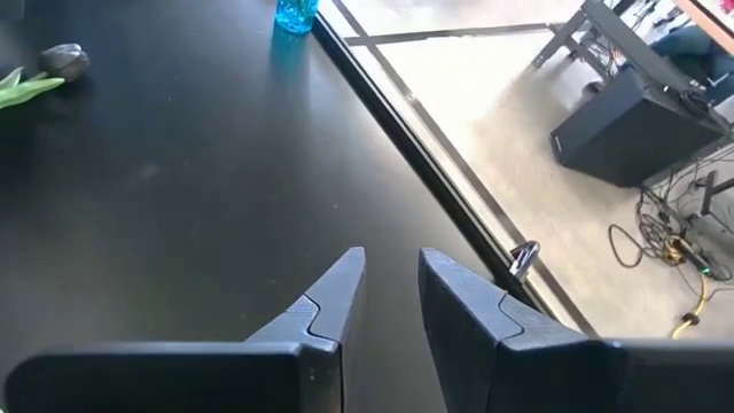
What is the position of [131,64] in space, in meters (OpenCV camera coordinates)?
(-0.292, -0.173, 0.461)

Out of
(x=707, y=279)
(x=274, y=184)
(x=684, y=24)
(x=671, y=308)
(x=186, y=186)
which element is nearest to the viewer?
(x=186, y=186)

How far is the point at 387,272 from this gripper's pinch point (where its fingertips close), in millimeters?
349

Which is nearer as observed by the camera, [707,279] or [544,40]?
[707,279]

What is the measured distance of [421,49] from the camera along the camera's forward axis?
2273mm

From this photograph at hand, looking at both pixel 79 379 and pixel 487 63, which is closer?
pixel 79 379

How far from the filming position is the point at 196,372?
0.03m

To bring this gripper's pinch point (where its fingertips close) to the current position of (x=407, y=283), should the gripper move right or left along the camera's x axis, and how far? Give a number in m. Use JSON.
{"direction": "right", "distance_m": 0.041}

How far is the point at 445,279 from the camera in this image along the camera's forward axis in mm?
83

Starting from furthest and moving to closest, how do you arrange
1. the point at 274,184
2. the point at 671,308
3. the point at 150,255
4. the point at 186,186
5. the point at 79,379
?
the point at 671,308
the point at 274,184
the point at 186,186
the point at 150,255
the point at 79,379

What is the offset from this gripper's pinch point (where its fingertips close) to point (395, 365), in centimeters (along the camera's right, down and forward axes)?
(2.1, 15.5, 28.9)

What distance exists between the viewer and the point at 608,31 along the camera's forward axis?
2.29 meters

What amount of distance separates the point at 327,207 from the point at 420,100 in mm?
1689

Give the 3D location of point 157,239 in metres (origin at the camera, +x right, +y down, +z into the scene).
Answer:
(-0.208, 0.036, 0.371)

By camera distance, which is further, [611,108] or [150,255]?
[611,108]

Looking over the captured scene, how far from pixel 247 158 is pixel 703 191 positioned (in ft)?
10.74

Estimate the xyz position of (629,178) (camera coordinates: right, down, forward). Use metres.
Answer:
(1.623, -0.153, 2.269)

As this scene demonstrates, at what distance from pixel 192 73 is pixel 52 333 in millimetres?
336

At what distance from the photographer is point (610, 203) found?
2.21 metres

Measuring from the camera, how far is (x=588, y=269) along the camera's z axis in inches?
72.86

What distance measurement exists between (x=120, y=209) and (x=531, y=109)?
2509 mm

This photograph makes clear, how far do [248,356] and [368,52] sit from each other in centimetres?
220.1

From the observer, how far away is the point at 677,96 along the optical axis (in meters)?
1.92

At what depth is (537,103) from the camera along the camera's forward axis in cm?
247.7

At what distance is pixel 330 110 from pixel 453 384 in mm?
510

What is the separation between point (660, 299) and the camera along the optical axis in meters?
1.93

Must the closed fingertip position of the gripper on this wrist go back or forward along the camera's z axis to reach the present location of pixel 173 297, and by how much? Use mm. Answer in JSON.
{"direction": "forward", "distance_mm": 241}
